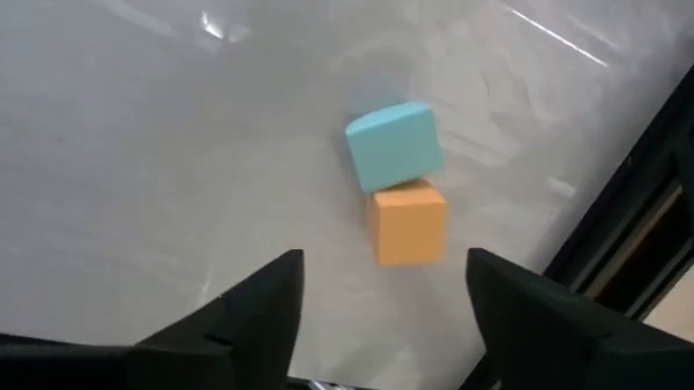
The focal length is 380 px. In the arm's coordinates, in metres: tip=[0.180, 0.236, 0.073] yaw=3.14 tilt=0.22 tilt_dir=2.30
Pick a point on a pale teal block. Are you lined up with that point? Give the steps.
Pale teal block: at (394, 141)
Where the gripper would land: (362, 175)
Gap right in the picture ~ 0.014 m
Gap up in the picture ~ 0.014 m
Picture right, in the arm's axes = (cos(yaw), sin(yaw)) = (cos(3.14), sin(3.14)) = (-1.000, 0.002)
Picture up, in the arm's axes = (-sin(yaw), cos(yaw)) = (-0.002, -1.000)
Move = gap right * picture right + gap up * picture up = 0.014 * (-1.000, 0.002) + 0.014 * (-0.002, -1.000) = (-0.014, -0.014) m
Goal = tip + move = (0.180, 0.236) + (-0.014, -0.014) = (0.166, 0.222) m
Length of the move = sqrt((-0.014)**2 + (-0.014)**2) = 0.01980 m
Lined up (within 0.02 m)? 0.01980 < 0.02, so yes
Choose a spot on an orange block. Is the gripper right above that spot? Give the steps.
Orange block: at (409, 226)
Where the gripper would land: (362, 175)
Gap right in the picture ~ 0.019 m
Gap up in the picture ~ -0.021 m
Picture right, in the arm's axes = (cos(yaw), sin(yaw)) = (cos(3.14), sin(3.14)) = (-1.000, 0.002)
Picture up, in the arm's axes = (-sin(yaw), cos(yaw)) = (-0.002, -1.000)
Move = gap right * picture right + gap up * picture up = 0.019 * (-1.000, 0.002) + (-0.021) * (-0.002, -1.000) = (-0.019, 0.021) m
Goal = tip + move = (0.180, 0.236) + (-0.019, 0.021) = (0.161, 0.257) m
Length of the move = sqrt((-0.019)**2 + 0.021**2) = 0.028 m
Lined up (within 0.02 m)? 0.028 >= 0.02, so no
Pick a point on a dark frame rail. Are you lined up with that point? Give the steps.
Dark frame rail: at (639, 219)
Where the gripper would land: (362, 175)
Gap right in the picture ~ 0.152 m
Gap up in the picture ~ -0.037 m
Picture right, in the arm's axes = (cos(yaw), sin(yaw)) = (cos(3.14), sin(3.14)) = (-1.000, 0.002)
Picture up, in the arm's axes = (-sin(yaw), cos(yaw)) = (-0.002, -1.000)
Move = gap right * picture right + gap up * picture up = 0.152 * (-1.000, 0.002) + (-0.037) * (-0.002, -1.000) = (-0.152, 0.037) m
Goal = tip + move = (0.180, 0.236) + (-0.152, 0.037) = (0.028, 0.273) m
Length of the move = sqrt((-0.152)**2 + 0.037**2) = 0.156 m
Lined up (within 0.02 m)? 0.156 >= 0.02, so no
